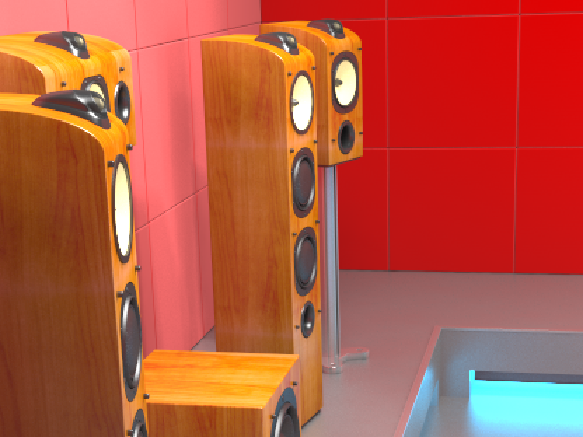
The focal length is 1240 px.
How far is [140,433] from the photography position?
1953mm

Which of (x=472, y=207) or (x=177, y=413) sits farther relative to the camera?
(x=472, y=207)

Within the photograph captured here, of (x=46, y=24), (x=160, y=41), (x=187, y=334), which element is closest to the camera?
(x=46, y=24)

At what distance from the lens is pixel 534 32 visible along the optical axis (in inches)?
189

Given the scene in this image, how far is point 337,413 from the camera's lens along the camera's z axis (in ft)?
11.4

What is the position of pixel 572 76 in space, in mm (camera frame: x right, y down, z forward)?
(1056, -529, 4798)

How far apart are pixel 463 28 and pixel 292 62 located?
1836 mm

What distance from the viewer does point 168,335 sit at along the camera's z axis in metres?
3.86

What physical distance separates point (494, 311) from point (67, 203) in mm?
2907

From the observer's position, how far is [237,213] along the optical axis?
3.25 meters

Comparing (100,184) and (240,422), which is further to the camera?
(240,422)

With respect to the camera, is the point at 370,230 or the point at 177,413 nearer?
the point at 177,413

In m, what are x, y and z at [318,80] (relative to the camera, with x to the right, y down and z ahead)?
(0.08, -0.40, 3.66)

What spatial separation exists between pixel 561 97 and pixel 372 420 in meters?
1.92

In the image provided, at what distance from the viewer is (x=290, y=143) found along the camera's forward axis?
318cm

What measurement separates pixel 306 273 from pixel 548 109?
1890 millimetres

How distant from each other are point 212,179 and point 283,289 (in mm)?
340

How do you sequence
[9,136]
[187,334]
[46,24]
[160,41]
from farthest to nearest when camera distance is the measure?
[187,334], [160,41], [46,24], [9,136]

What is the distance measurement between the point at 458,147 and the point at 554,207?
17.2 inches

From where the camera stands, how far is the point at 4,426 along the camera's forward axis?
71.9 inches

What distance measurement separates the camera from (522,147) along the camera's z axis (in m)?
4.89

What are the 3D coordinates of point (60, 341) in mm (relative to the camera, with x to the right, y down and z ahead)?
(-337, 179, 1797)

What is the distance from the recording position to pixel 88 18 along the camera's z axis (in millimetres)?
3211
